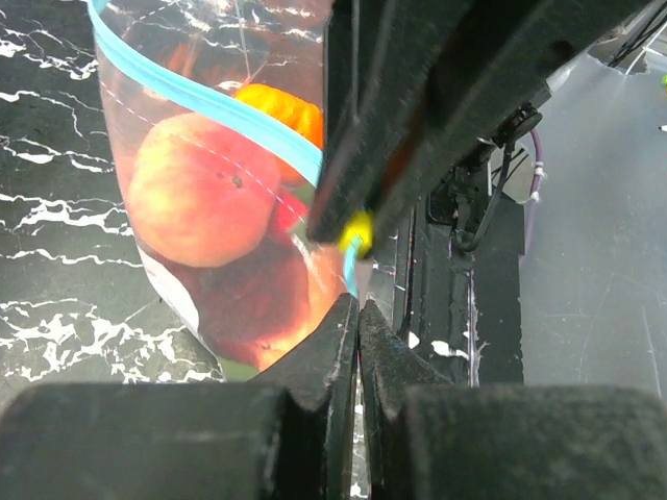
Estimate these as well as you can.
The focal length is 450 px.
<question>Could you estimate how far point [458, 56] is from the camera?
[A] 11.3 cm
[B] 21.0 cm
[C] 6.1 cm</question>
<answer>A</answer>
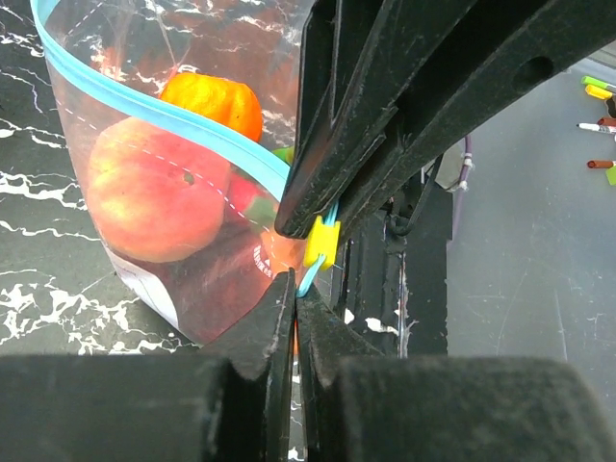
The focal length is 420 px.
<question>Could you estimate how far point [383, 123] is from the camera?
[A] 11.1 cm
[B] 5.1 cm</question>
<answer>A</answer>
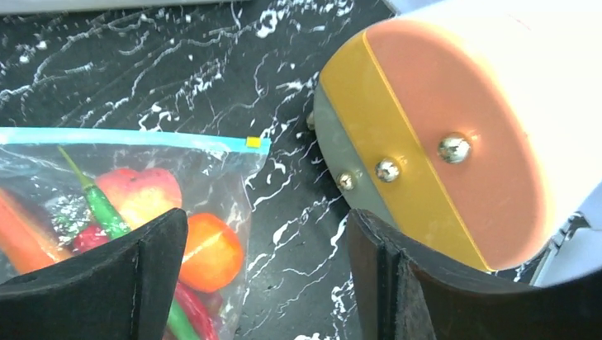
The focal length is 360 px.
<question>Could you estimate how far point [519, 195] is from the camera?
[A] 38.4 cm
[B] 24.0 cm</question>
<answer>B</answer>
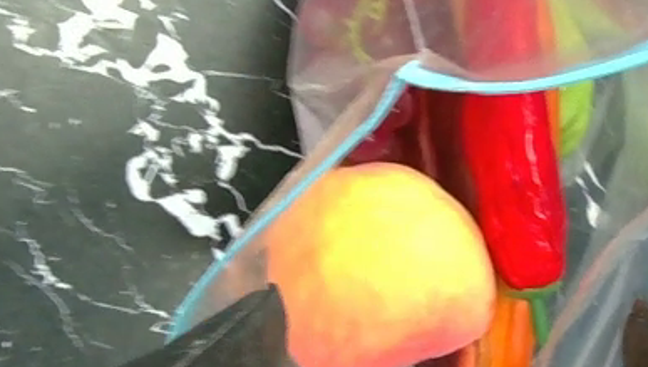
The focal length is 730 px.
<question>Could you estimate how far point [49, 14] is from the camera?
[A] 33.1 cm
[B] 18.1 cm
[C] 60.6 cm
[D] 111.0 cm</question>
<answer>A</answer>
